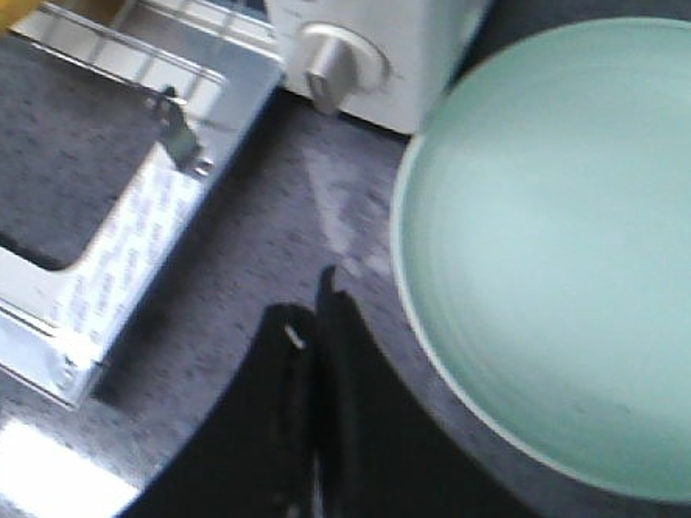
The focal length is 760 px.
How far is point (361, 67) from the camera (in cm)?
28.0
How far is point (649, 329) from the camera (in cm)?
30.3
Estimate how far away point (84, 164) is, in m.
0.365
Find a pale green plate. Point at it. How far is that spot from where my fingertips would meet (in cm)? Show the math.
Where the fingertips would meet: at (316, 361), depth ~ 11.7 cm
Pale green plate: at (598, 209), depth ~ 32.5 cm
Forward = object depth - fingertip depth = 32.5 - 11.7 = 20.8 cm
Right of the fingertips ~ 12.4 cm
Down from the fingertips ~ -0.8 cm
Total distance = sqrt(forward**2 + right**2 + down**2) = sqrt(20.8**2 + 12.4**2 + (-0.8)**2) = 24.2 cm
